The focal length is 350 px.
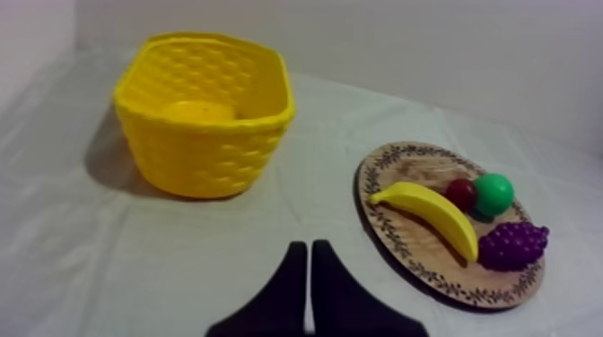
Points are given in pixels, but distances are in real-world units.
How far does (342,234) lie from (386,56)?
0.442 m

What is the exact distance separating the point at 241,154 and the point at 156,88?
206 mm

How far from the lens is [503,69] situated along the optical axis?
0.688 metres

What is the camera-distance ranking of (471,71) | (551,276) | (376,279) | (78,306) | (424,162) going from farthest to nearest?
(471,71) → (424,162) → (551,276) → (376,279) → (78,306)

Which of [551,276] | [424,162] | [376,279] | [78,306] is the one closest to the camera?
[78,306]

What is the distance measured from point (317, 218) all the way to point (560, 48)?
0.765 meters

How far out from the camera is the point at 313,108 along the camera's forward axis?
59.9 cm

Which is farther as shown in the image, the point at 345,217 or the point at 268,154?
the point at 345,217

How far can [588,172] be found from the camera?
70.0 centimetres

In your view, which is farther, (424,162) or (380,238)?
(424,162)

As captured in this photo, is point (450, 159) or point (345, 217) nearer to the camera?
point (345, 217)

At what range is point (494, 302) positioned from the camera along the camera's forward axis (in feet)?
1.090

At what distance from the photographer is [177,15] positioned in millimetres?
583

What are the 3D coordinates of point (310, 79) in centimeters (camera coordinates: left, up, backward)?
(-1.8, 18.9, -69.1)

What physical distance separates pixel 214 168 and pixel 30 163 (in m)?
0.255

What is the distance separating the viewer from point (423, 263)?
36.4cm

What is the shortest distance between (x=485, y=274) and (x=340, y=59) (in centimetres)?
48.9

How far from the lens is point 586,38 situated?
2.025ft

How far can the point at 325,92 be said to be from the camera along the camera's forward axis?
0.657m

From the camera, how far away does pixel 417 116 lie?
679mm

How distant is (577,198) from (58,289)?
888 mm

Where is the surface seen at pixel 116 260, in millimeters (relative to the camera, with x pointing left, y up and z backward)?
(175, -84, -288)

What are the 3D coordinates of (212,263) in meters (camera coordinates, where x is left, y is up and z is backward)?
(0.085, -0.088, -0.316)
